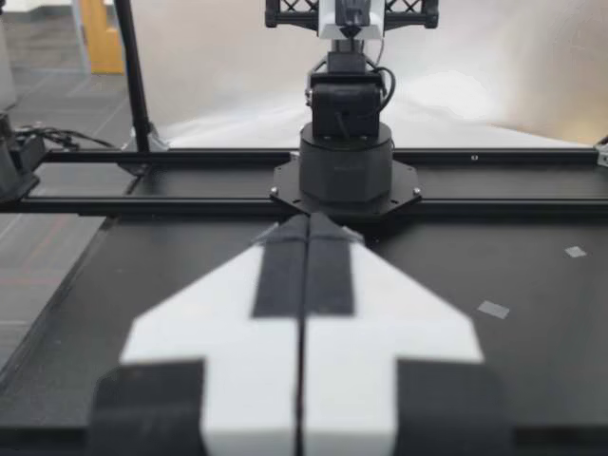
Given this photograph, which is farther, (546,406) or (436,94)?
(436,94)

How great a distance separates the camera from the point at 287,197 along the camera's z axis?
0.82 m

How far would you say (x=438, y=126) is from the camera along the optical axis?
43.10 inches

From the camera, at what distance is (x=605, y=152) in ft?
3.16

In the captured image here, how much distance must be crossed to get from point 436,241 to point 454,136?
35.7cm

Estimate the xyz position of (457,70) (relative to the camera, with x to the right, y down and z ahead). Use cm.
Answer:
(27.0, -28.7, 104.5)

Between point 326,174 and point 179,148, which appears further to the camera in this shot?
point 179,148

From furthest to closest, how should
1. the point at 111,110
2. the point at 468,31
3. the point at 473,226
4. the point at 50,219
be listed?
the point at 111,110, the point at 50,219, the point at 468,31, the point at 473,226

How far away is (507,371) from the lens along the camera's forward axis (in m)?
0.55

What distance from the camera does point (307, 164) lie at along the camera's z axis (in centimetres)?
78.6

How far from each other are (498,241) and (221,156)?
46.3cm

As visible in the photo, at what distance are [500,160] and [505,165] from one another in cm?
1.5

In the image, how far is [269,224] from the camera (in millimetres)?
811

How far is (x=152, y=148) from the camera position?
3.287 feet

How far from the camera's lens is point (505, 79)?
103.4 centimetres

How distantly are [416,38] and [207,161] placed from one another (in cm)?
41.2

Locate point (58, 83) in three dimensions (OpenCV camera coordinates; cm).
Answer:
(-161.4, -102.5, 402.2)

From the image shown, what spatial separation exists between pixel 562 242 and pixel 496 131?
1.229ft

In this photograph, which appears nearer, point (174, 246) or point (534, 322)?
point (534, 322)

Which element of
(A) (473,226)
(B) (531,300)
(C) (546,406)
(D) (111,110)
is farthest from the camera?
(D) (111,110)

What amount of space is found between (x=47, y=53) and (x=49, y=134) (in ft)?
13.66

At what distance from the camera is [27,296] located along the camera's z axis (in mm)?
2003

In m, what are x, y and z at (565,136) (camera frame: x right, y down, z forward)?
(0.463, -0.176, 1.057)
